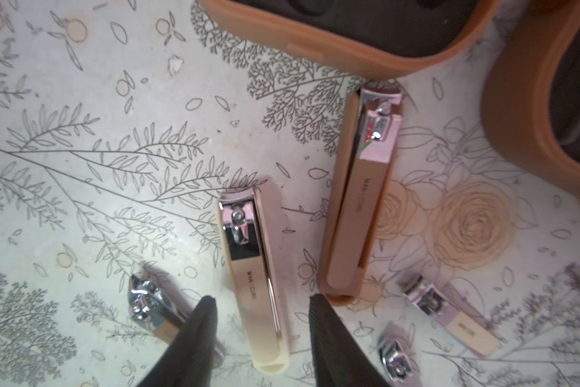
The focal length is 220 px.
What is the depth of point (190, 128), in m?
0.10
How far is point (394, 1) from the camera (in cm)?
7.6
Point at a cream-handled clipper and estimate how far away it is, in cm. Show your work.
Location: (244, 230)
Opposite edges: (234, 286), (275, 279)
Apparent size = √((275 - 234)² + (286 - 279)²) = 42 px
Actual size ≈ 1.8 cm
Distance from the camera = focal length · actual size / apparent size = 220 · 1.8 / 42 = 9.4 cm
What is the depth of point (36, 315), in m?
0.12
